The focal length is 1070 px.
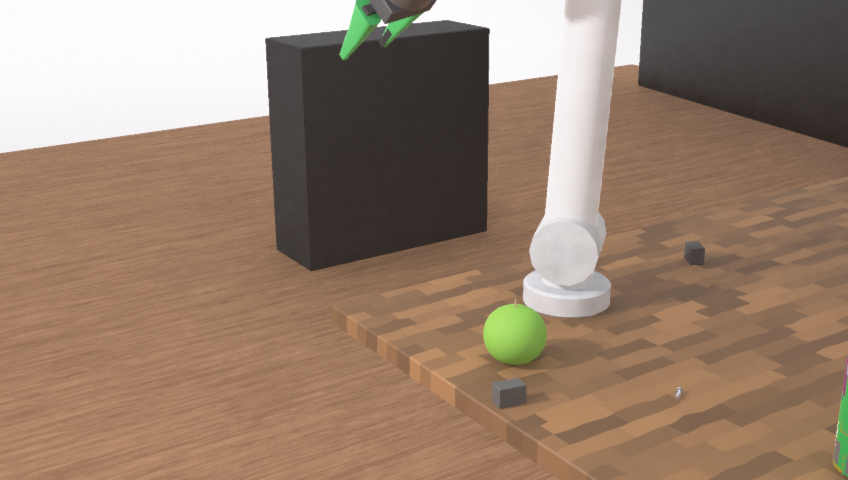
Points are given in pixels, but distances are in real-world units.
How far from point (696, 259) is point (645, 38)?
17.083 ft

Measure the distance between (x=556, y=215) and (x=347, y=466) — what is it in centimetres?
122.9

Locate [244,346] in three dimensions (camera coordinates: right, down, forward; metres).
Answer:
(-0.528, 0.314, 3.160)

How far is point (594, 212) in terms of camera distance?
1502 mm

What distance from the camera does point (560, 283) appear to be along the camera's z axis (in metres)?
1.510

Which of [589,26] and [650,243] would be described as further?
[650,243]

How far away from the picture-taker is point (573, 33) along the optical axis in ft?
4.635

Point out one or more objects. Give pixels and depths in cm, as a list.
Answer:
- block (694, 253): 170.7 cm

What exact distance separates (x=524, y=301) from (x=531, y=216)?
2761mm

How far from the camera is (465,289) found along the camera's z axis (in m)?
1.624

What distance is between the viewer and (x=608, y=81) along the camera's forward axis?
143.8 cm

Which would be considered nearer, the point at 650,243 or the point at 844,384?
the point at 844,384

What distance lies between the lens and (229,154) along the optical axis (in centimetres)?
525.5

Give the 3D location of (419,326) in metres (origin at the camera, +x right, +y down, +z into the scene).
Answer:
(-0.006, 0.121, 1.495)

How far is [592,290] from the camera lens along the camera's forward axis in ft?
4.999

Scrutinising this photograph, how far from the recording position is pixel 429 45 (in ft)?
12.302

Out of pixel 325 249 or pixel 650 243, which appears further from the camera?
pixel 325 249

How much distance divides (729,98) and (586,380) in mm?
5035
